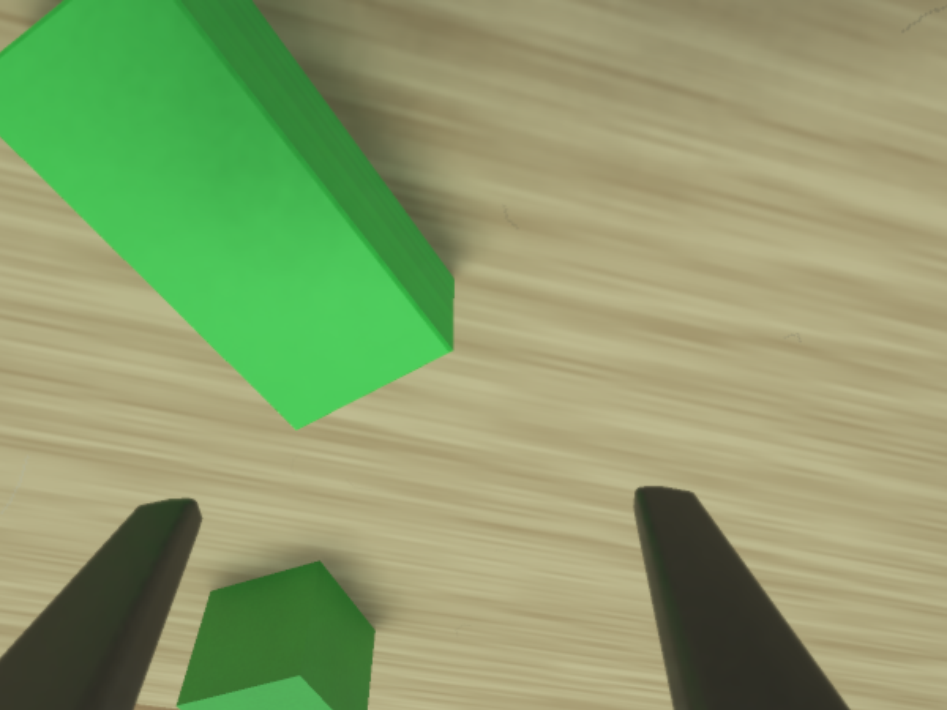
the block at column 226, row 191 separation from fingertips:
54 millimetres
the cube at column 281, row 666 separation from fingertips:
107 millimetres
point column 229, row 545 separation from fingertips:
120 millimetres
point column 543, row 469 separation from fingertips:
94 millimetres
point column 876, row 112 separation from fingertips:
102 millimetres
